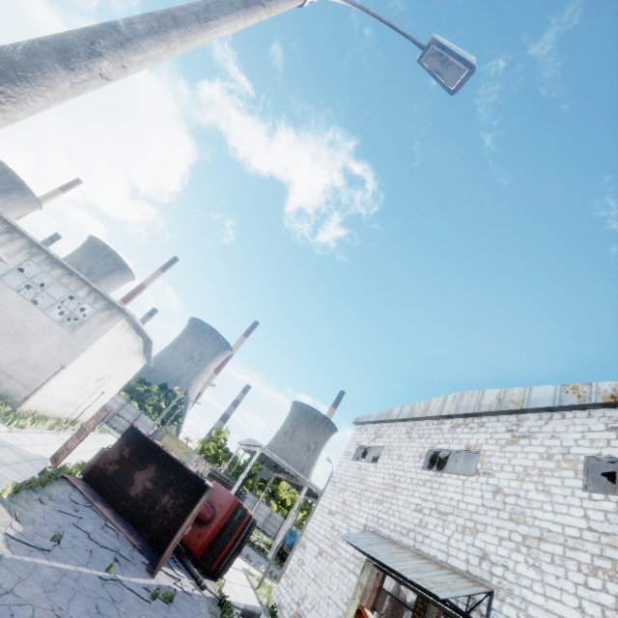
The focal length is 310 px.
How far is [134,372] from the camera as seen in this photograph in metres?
33.7

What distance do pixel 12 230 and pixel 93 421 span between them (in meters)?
15.2

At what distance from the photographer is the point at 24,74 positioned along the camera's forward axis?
2.04 metres

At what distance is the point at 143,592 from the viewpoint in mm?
9391

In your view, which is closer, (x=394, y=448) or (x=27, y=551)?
(x=27, y=551)

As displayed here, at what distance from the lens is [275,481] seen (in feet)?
194

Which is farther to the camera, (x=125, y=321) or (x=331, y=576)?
(x=125, y=321)

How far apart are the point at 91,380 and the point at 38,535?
1858 cm

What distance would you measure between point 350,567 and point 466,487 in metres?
6.54

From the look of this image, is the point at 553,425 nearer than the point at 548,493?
No

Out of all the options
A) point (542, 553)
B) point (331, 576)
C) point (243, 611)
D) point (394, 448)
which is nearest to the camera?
point (542, 553)

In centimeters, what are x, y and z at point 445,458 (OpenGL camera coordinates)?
(798, -871, -1805)

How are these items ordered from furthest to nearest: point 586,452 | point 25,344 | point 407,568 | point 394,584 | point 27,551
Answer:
point 394,584 → point 25,344 → point 407,568 → point 586,452 → point 27,551

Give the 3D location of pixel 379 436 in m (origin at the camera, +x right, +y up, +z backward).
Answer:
(4.21, -7.69, -18.58)

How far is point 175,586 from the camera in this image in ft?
36.9

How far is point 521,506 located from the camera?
9398 mm

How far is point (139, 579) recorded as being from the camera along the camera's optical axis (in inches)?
390

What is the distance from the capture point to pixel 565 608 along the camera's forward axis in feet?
23.5

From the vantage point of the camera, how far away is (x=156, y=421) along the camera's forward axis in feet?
105

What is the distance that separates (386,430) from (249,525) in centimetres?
903

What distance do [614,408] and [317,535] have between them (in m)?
15.1

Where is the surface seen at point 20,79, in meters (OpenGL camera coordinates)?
(-1.89, 1.51, -2.03)

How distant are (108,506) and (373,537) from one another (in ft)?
38.0
